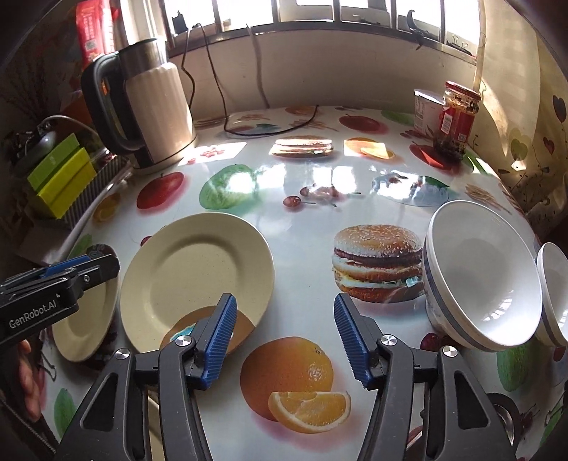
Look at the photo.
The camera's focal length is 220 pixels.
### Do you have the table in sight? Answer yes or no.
Yes

